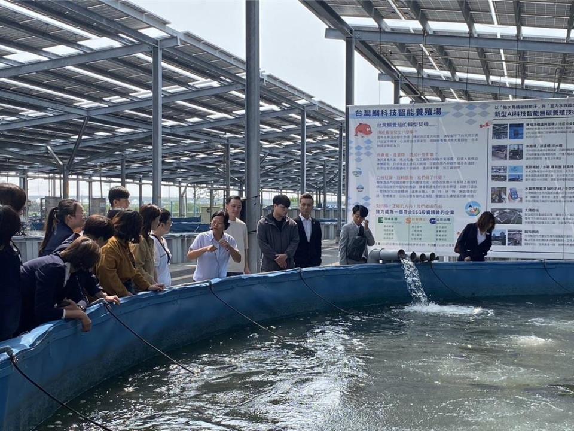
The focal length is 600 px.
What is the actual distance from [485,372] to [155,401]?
275cm

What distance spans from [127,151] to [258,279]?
2390 centimetres

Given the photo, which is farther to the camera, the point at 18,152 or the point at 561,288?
the point at 18,152

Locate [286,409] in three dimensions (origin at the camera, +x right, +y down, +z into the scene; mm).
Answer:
(-6, 1341, 4184)

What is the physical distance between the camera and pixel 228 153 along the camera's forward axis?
25062 mm

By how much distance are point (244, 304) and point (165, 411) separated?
265 cm

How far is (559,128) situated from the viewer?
939 centimetres

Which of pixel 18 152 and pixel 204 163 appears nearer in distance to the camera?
pixel 18 152

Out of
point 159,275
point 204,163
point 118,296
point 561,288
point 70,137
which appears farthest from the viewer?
point 204,163

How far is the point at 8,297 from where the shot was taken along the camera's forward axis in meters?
3.67

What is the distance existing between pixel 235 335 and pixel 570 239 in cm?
584

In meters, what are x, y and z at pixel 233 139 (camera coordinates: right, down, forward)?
(-2.35, -3.32, 26.50)

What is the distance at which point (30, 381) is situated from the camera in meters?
3.61

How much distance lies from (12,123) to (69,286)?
17860mm

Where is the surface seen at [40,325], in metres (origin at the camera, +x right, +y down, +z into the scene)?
(-1.59, 0.71, 3.88)

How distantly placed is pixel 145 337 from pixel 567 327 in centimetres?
474

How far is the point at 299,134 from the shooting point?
25.4 meters

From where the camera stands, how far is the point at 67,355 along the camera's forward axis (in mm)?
4148

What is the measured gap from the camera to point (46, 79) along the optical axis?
1510 cm

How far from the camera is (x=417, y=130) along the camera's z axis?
9.91m

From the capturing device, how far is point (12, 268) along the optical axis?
12.1 ft

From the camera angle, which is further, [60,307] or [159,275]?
[159,275]

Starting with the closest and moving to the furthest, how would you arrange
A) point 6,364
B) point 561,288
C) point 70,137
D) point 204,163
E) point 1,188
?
point 6,364 < point 1,188 < point 561,288 < point 70,137 < point 204,163
